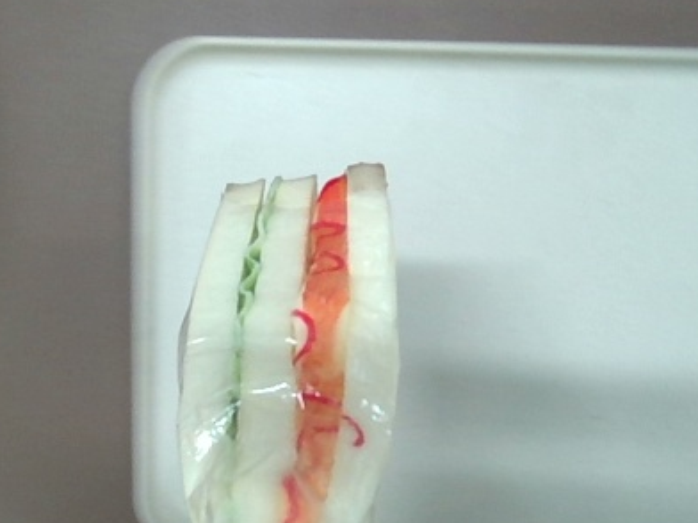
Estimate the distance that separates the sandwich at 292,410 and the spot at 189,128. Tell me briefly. Straight line: 24.2 centimeters.
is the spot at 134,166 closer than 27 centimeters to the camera No
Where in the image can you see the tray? 649,248
